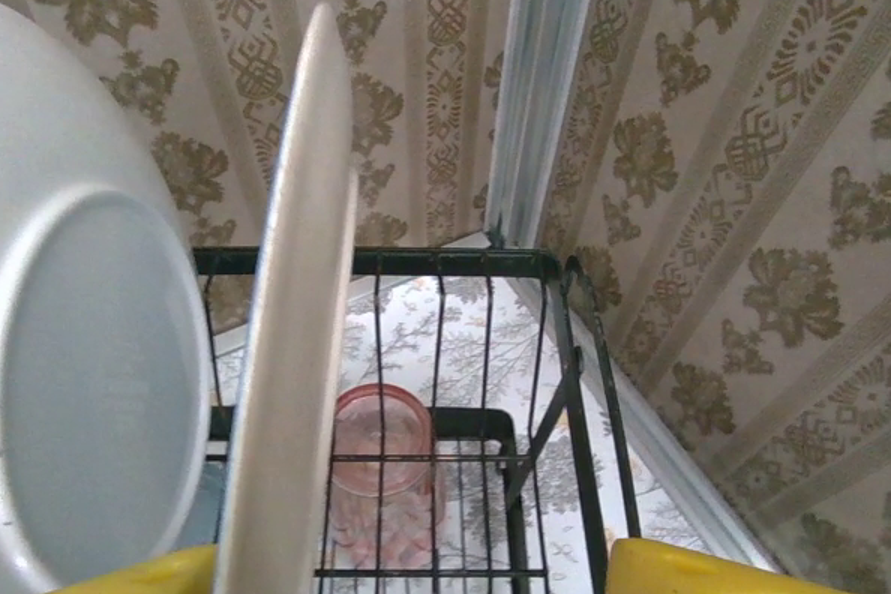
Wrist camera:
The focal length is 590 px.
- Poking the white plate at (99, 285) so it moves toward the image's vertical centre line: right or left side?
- left
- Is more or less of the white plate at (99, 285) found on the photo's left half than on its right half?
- more
